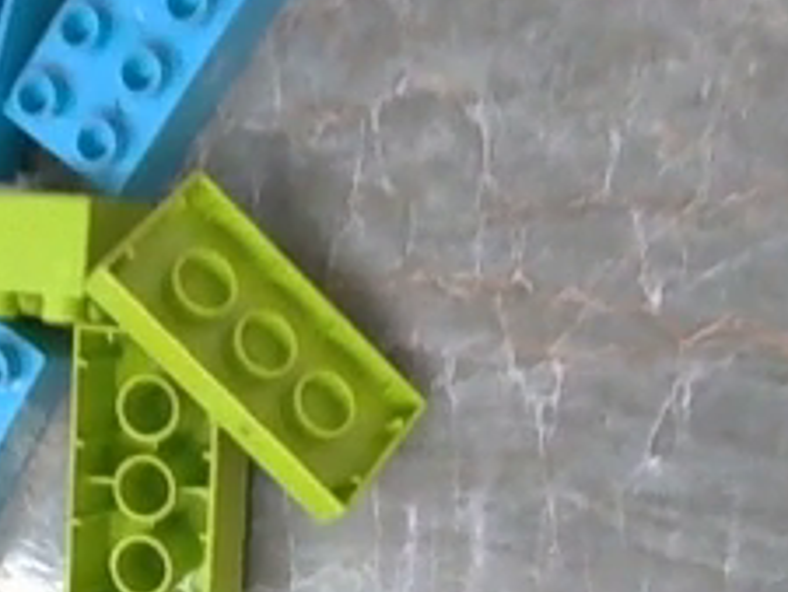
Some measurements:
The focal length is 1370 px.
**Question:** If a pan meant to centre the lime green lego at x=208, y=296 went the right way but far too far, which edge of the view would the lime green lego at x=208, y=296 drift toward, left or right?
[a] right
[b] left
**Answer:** a

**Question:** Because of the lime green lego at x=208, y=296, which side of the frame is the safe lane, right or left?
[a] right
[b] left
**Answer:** a

